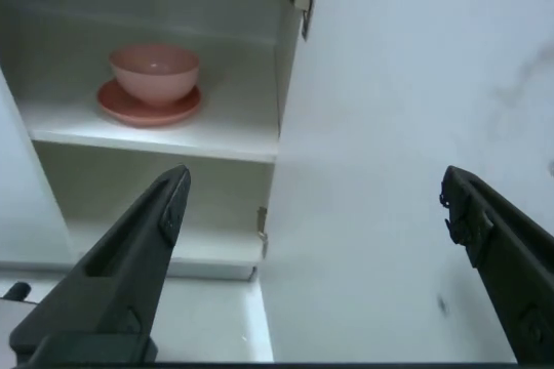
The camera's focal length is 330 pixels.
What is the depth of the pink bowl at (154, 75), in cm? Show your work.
Actual size ≈ 12.5 cm
Edge pixels: (115, 75), (197, 75)
Apparent size = 197 - 115 = 82 px
Depth = focal length * actual size / apparent size = 330 * 12.5 / 82 = 50.3 cm
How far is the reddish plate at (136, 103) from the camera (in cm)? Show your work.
Actual size ≈ 15.8 cm
Edge pixels: (98, 100), (196, 109)
Apparent size = sqrt((196 - 98)^2 + (109 - 100)^2) = 98 px
Depth = focal length * actual size / apparent size = 330 * 15.8 / 98 = 53.2 cm
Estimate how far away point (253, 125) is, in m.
0.59
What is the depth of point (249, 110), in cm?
62.3
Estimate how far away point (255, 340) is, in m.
0.73
